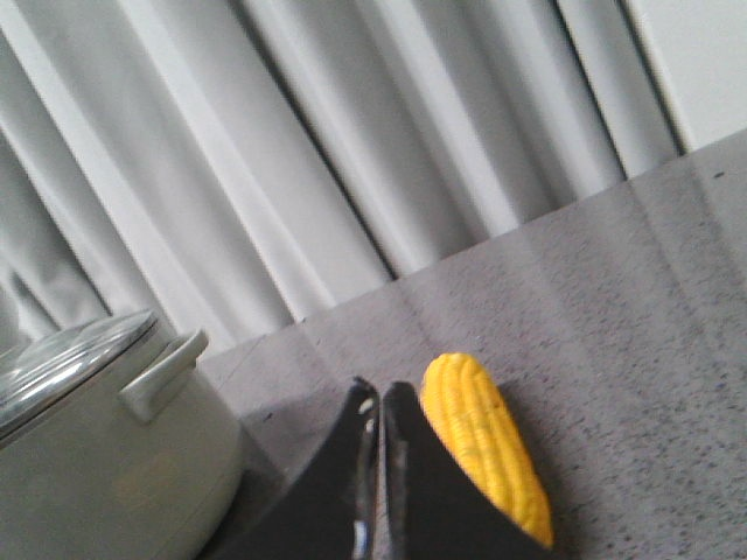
In the left-right direction, how far is the corn @ <468, 414> from the fingers in cm? Roughly is fine. Answer: Right: 4 cm.
In the left-right direction, how far is the pot @ <120, 443> from the fingers in cm? Roughly is fine. Answer: Left: 14 cm.
how far in front of the tool tip is the corn @ <468, 414>, along the approach
[cm] Roughly is fine. Answer: 13 cm.
Along the approach vector, what's the offset from the TCP to the pot @ <120, 443> in cm? Roughly is fine. Answer: 17 cm.
